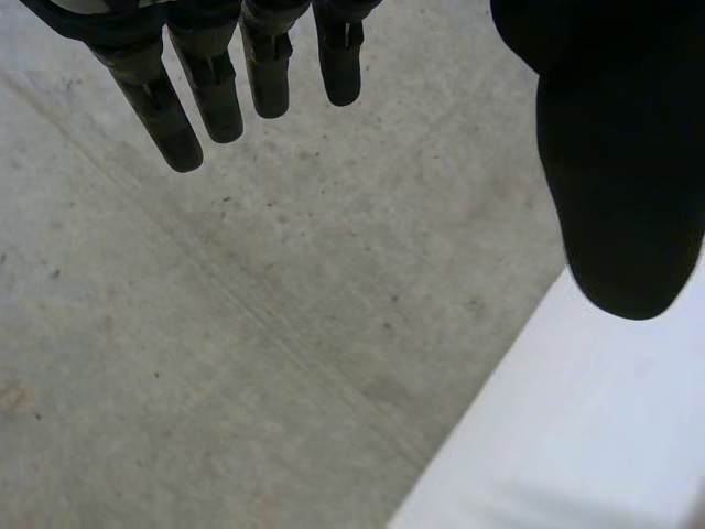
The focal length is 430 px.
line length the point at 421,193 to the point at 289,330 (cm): 28
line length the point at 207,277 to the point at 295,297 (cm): 11
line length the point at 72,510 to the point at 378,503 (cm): 33
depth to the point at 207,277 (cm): 55
